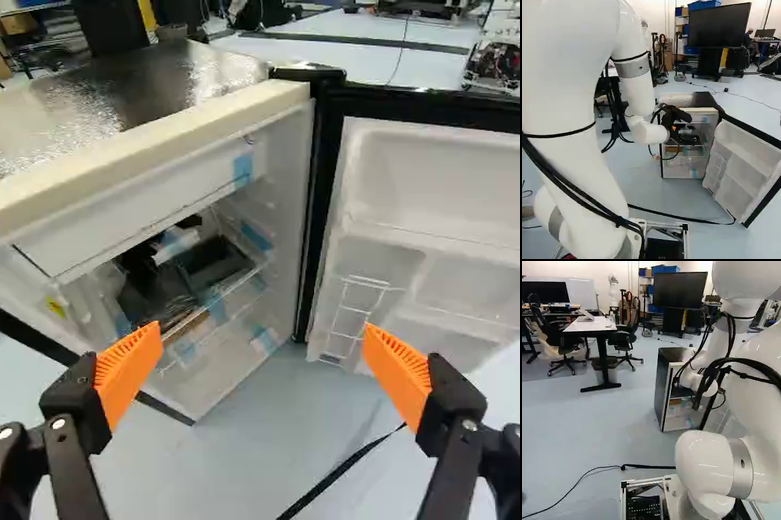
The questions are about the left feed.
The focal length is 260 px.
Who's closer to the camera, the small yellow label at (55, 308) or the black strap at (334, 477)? The small yellow label
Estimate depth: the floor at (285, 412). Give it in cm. 78.0 cm
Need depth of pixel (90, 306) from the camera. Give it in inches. 17.7 in
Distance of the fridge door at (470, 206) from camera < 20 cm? Nope
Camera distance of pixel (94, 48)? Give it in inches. 122.7 in
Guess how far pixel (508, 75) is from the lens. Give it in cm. 214.7 cm
